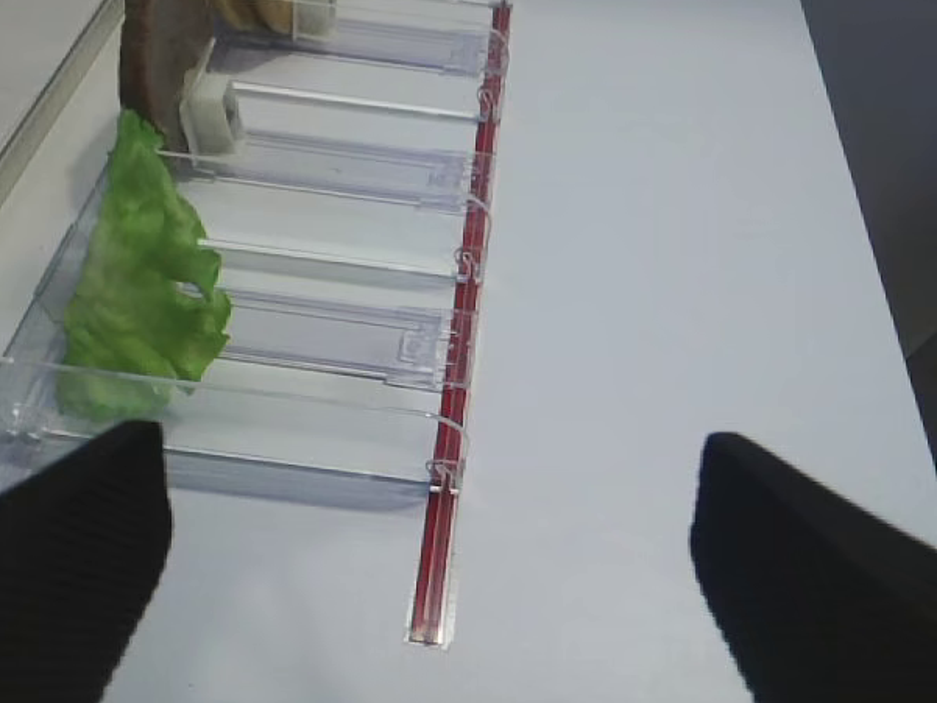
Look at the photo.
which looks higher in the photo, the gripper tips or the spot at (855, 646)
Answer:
the gripper tips
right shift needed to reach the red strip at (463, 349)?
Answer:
yes
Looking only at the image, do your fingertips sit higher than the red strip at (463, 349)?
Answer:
no
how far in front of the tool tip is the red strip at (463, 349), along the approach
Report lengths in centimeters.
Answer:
approximately 20 cm
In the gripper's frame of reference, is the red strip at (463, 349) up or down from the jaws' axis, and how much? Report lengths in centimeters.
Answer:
down: 7 cm
